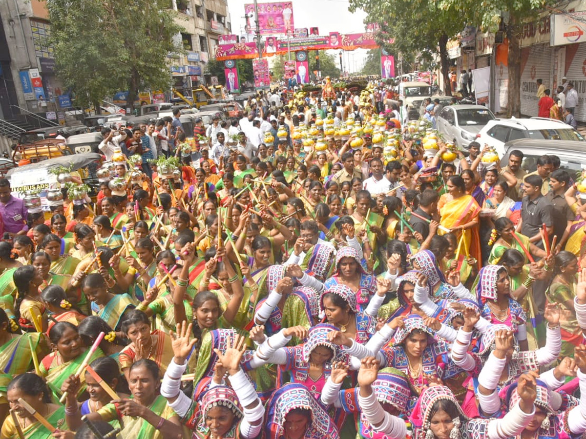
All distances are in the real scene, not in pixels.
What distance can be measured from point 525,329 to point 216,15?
195 ft

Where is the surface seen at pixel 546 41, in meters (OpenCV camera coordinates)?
(8.30, -5.84, 17.25)

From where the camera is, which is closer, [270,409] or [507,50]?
[270,409]

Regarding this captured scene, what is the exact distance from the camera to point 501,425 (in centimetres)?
263

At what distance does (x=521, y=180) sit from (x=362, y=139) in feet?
10.3

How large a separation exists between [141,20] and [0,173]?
12.8m

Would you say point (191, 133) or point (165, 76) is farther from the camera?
point (165, 76)

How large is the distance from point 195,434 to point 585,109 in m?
16.9

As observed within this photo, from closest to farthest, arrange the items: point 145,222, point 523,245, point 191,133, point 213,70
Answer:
point 523,245, point 145,222, point 191,133, point 213,70

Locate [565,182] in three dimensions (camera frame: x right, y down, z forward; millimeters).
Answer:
(2822, -382, 5453)

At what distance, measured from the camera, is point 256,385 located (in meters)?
3.48

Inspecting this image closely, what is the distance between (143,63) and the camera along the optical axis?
23.0 meters

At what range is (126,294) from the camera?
4.51 metres

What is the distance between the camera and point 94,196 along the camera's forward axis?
10.4 metres

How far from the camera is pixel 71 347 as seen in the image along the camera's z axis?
11.6ft

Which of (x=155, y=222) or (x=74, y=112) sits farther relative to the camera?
(x=74, y=112)

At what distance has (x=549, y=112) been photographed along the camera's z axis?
47.8ft

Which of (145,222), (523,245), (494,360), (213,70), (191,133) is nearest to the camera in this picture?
(494,360)

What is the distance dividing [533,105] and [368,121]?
37.1ft

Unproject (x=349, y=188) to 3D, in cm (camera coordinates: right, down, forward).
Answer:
(72, -40, 667)

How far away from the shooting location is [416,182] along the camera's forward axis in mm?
6875

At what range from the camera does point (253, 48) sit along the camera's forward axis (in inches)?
1848

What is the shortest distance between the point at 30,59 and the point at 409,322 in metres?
27.1
